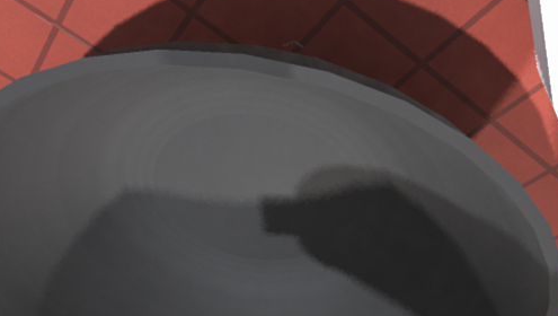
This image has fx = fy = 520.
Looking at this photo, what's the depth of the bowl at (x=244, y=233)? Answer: 19.3 cm
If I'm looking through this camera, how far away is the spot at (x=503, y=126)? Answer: 15.4 cm
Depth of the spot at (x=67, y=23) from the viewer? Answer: 14.7 cm
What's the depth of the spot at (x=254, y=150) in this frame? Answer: 16.5 cm
